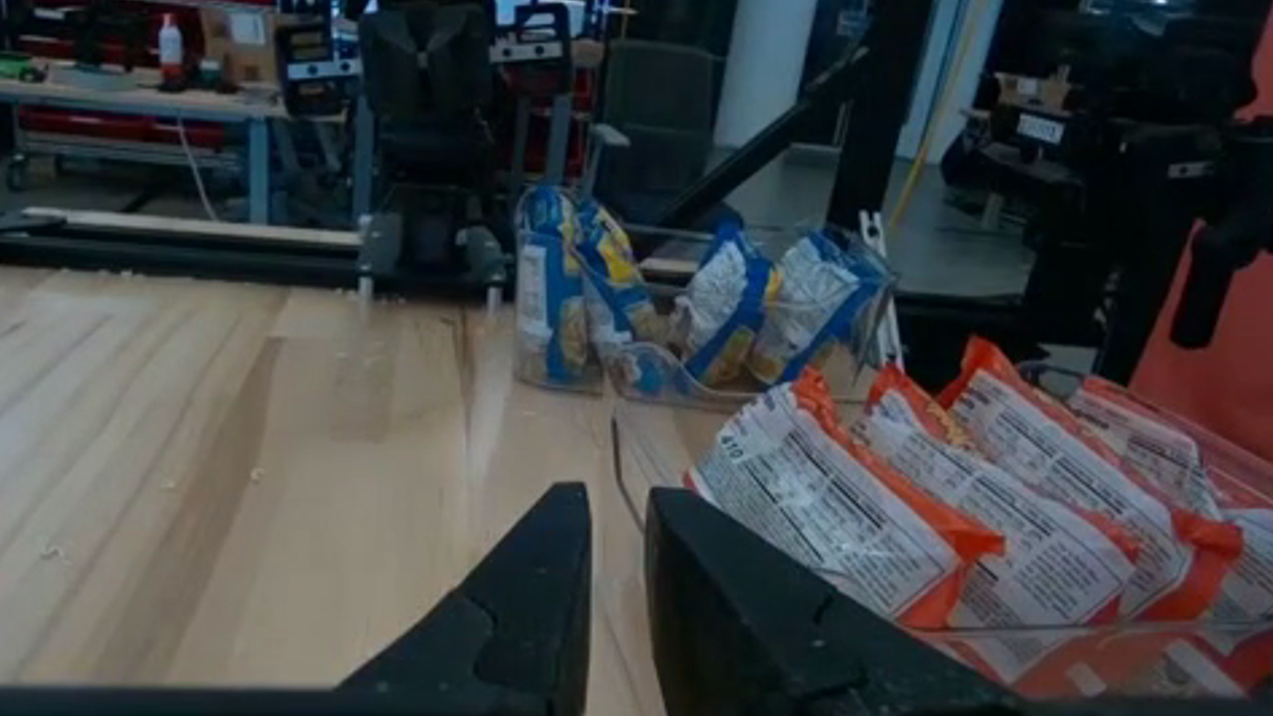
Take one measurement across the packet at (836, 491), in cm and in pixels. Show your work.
True size: about 10.7 cm
Opposite edges: (735, 415), (959, 583)
Size in the image = sqrt((959 - 735)^2 + (583 - 415)^2) = 280 px
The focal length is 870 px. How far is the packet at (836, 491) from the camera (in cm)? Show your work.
Depth = focal length * true size / size in the image = 870 * 10.7 / 280 = 33.2 cm
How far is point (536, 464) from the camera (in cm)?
49.6
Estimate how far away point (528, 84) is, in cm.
57.6
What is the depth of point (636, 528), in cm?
44.9
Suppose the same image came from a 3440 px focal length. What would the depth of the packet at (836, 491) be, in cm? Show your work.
Depth = focal length * true size / size in the image = 3440 * 10.7 / 280 = 131.5 cm
